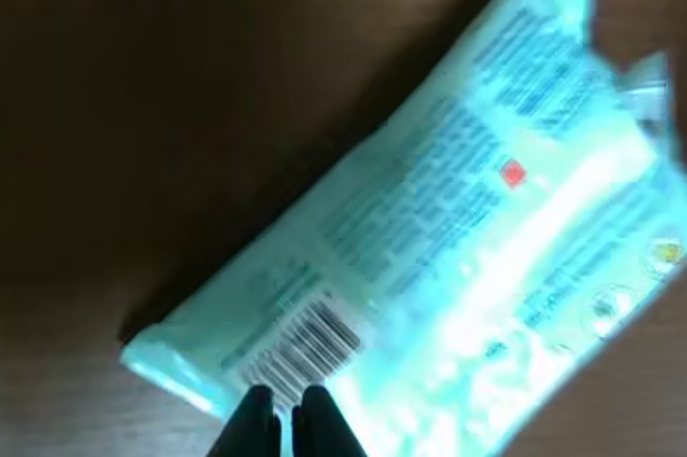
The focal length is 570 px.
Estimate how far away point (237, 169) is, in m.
0.13
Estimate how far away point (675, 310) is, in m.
0.16
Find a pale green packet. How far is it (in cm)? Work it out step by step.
Location: (491, 235)
Opposite edges: (354, 149), (573, 373)
Apparent span = √((573 - 354)² + (373 - 149)²) = 313 px
Actual span ≈ 7.0 cm
Depth = focal length × actual span / apparent span = 570 × 7.0 / 313 = 12.7 cm
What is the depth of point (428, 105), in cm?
11.9
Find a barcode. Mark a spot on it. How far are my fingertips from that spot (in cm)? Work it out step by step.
Where the fingertips would meet: pixel (274, 417), depth ≈ 9.5 cm
Barcode: pixel (317, 346), depth ≈ 11.6 cm
Forward = object depth - fingertip depth = 11.6 - 9.5 = 2.1 cm
Right of the fingertips ≈ 0.9 cm
Down from the fingertips ≈ -0.7 cm
Straight-line distance = √(forward² + right² + down²) = √(2.1² + 0.9² + (-0.7)²) = 2.4 cm
